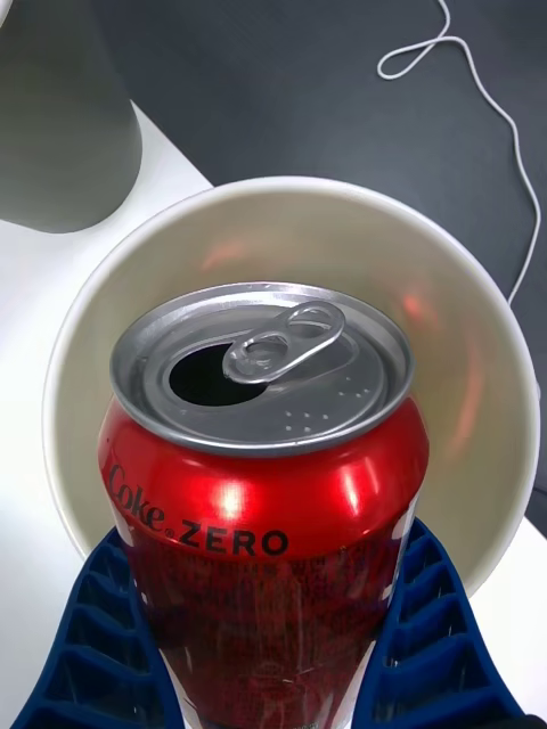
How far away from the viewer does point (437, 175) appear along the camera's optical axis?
1.065 metres

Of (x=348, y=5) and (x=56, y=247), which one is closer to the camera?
(x=56, y=247)

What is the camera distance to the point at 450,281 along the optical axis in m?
0.186

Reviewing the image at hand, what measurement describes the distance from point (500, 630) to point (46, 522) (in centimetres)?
45.2

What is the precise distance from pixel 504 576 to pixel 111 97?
0.524 meters

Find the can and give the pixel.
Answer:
(268, 456)

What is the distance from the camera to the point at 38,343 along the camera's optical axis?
0.432 meters

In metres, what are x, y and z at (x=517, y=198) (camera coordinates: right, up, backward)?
(0.602, 0.410, -1.071)

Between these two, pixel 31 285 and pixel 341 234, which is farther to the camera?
pixel 31 285

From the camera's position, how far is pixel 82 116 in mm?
279

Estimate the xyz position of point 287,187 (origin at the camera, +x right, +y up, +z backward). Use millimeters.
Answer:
(7, 71, -175)

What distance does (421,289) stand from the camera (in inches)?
8.30

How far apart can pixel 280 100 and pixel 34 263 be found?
2.808 ft

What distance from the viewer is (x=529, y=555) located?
0.421m

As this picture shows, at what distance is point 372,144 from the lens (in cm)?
105.9

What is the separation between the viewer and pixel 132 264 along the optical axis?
0.614 ft

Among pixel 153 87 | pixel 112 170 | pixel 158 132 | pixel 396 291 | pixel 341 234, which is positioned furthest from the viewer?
pixel 153 87

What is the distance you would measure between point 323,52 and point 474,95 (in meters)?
0.378
